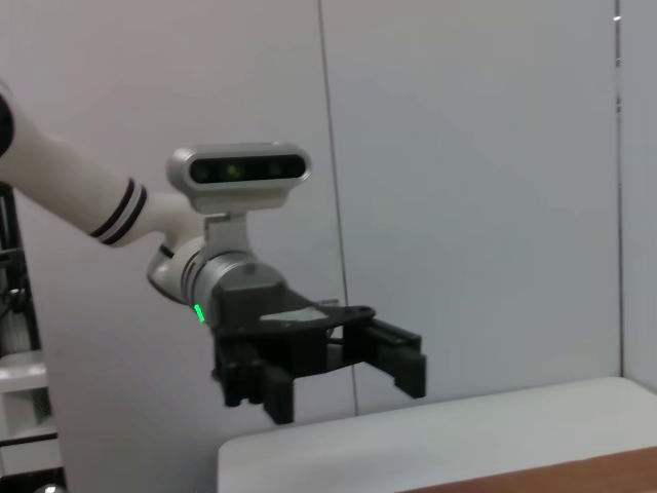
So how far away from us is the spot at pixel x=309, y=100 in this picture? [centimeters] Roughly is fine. About 79 cm
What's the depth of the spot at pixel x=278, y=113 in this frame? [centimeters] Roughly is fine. About 79 cm
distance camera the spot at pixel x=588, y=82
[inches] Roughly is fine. About 33 in
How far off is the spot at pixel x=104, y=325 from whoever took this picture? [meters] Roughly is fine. About 0.80 m
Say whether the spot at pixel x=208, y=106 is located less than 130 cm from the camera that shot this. Yes
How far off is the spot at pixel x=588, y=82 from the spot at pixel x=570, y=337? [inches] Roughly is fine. About 14 in
